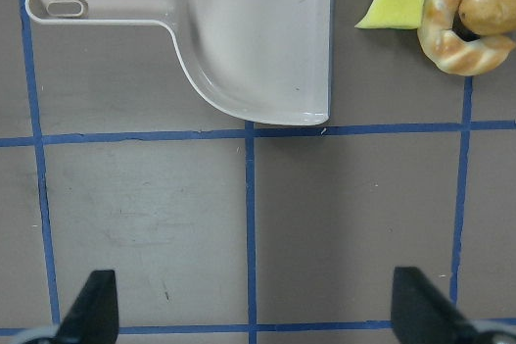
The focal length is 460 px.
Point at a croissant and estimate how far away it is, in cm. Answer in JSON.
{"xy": [455, 55], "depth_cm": 46.4}
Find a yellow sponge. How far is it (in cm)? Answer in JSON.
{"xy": [397, 3], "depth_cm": 45.0}
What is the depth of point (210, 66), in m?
0.491
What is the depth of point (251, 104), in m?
0.497
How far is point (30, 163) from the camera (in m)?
0.518
